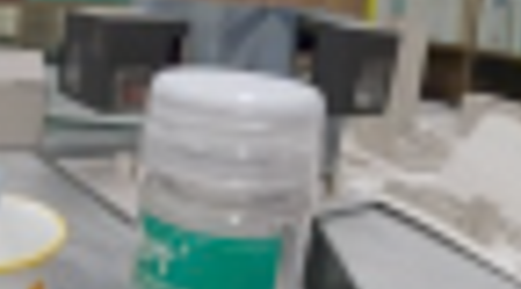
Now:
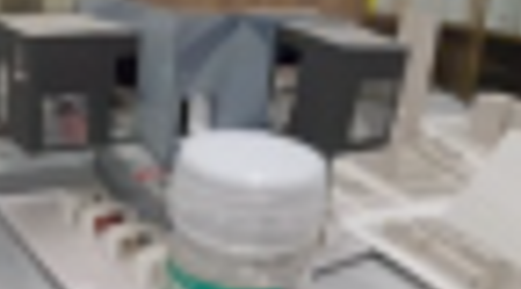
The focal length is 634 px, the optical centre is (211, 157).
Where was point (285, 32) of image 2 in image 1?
[304, 20]
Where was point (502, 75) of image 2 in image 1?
[491, 86]
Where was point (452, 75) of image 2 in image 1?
[444, 91]
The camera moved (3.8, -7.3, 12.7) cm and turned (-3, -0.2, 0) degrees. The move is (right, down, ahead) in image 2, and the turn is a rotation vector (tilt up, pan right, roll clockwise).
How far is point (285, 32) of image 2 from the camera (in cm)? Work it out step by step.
Same point in image 1: (304, 20)
Lens distortion: small
With the camera's turn undone = (304, 20) rotated by (3, 0.2, 0) degrees = (307, -15)
Disparity in y = -15 - 32 = -47 px
Pixels from centre = -15 - 157 = -172 px
Depth = (focal length * move down - pixels from centre * move ahead) / disparity = (634 * (-7.3) - (-172) * 12.7) / (-47) = (-4628.2 - (-2184.4)) / (-47) = -2443.8 / (-47) = 52.0 cm
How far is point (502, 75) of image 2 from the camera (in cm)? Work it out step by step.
Same point in image 1: (491, 86)
Lens distortion: too large to triangulate
Depth by eye ≈ 263.1 cm
